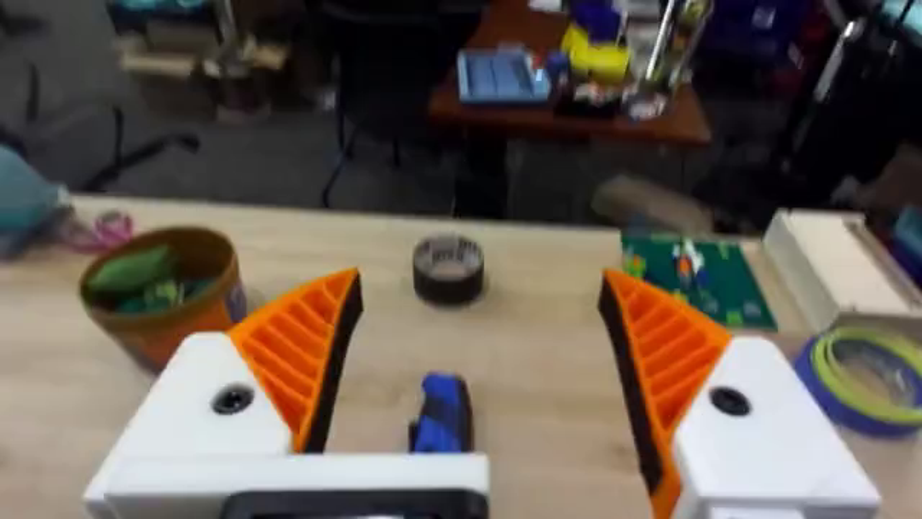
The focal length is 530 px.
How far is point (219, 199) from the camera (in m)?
2.401
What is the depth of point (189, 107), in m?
3.126
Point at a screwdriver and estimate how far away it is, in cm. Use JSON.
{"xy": [438, 411], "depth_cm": 47.2}
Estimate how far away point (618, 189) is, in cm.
227.4
